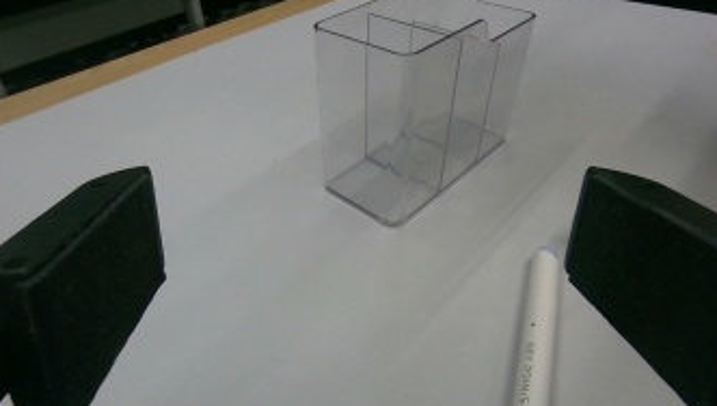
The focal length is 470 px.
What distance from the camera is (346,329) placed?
217 mm

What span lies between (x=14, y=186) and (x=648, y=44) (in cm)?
54.9

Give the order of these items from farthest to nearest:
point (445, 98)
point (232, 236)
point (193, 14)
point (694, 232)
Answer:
point (193, 14), point (232, 236), point (445, 98), point (694, 232)

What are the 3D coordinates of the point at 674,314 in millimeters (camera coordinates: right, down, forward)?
(45, 16, 70)

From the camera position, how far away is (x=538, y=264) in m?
0.233

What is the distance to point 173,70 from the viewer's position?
0.436 m

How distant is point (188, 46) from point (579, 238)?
52.6 centimetres

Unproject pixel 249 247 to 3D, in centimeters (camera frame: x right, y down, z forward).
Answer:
(-6.1, 2.5, 25.8)

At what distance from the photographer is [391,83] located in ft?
0.705

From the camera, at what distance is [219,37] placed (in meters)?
0.537

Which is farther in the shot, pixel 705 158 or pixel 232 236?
pixel 705 158

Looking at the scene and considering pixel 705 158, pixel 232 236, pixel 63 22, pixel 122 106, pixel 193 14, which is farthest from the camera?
pixel 193 14

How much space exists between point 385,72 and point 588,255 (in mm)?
149

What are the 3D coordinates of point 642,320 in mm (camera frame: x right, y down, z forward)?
(44, 18, 76)

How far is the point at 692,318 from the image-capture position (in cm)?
6.7

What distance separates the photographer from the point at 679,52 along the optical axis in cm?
44.5

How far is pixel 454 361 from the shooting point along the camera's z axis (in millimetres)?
204

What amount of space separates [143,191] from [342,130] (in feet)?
0.577

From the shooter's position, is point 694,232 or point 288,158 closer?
point 694,232

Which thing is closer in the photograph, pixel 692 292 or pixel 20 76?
pixel 692 292

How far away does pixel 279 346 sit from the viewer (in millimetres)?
209

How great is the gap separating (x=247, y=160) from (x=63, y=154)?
0.457 ft

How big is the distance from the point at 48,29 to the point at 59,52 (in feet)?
0.290
